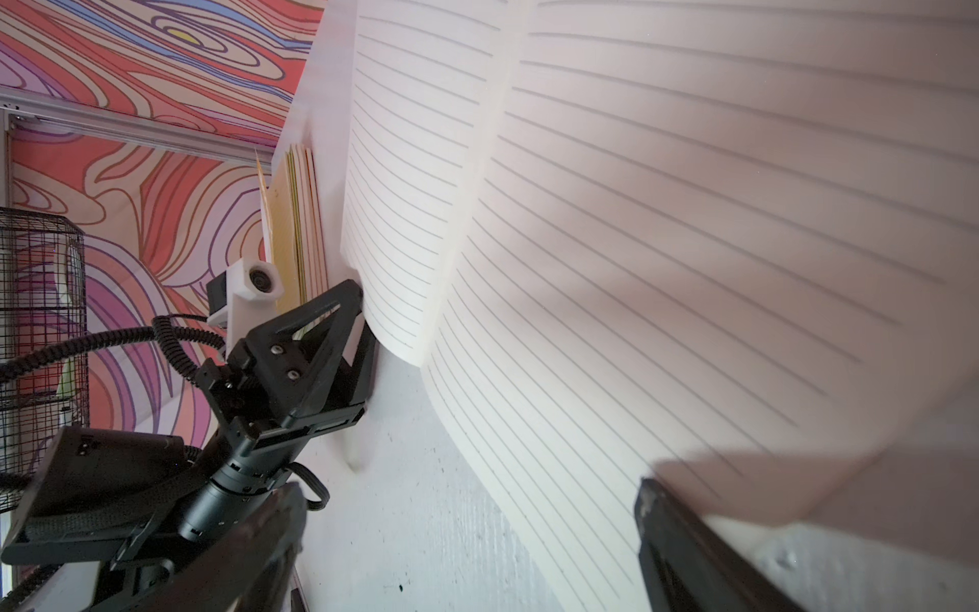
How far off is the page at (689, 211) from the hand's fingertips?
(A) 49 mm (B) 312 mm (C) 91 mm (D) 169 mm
(C) 91 mm

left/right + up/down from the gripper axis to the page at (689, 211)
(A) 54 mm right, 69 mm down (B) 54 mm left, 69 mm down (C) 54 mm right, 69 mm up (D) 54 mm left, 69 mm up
(C) 54 mm right, 69 mm up

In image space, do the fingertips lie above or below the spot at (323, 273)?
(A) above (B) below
(B) below

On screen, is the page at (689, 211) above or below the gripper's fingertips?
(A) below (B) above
(B) above

